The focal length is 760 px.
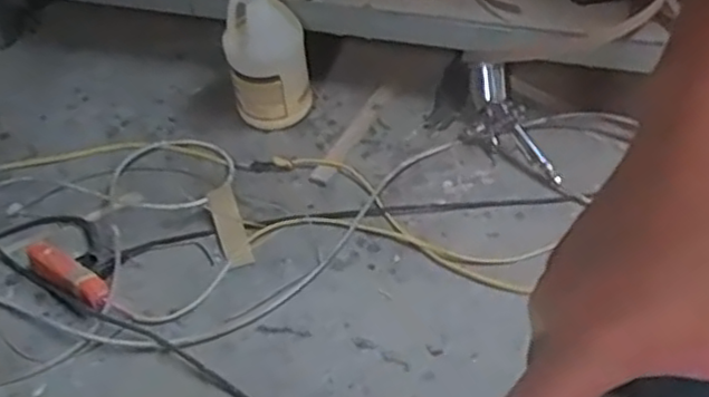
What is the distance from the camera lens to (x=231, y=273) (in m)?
1.240

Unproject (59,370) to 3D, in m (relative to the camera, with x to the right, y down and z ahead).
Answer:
(-0.439, 0.257, 1.128)

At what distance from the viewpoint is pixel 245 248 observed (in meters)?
1.274

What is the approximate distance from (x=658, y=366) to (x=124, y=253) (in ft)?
3.682

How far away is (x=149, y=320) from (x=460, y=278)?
0.499 m

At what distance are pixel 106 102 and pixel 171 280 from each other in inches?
19.36

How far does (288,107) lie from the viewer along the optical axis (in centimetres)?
146.0

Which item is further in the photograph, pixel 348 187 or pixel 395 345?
pixel 348 187

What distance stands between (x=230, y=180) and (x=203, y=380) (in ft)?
1.280

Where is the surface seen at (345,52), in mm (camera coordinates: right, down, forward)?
(-18, -298, 1547)

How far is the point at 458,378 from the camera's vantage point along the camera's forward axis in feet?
3.607

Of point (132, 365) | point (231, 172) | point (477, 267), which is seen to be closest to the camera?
point (132, 365)

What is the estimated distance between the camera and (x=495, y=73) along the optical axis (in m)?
1.420

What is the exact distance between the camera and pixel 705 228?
0.794 feet

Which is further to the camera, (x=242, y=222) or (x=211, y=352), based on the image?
(x=242, y=222)

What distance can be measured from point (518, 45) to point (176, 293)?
2.454ft

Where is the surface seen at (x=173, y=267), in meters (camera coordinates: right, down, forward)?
(-0.298, 0.113, 1.248)

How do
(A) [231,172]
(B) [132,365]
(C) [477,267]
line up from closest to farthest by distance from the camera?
(B) [132,365] → (C) [477,267] → (A) [231,172]

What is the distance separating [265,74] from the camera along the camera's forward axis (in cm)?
139.2

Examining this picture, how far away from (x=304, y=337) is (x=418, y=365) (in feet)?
0.586

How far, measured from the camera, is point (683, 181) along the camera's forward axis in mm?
251

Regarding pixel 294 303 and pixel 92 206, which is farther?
pixel 92 206

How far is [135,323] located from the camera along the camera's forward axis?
1172 mm
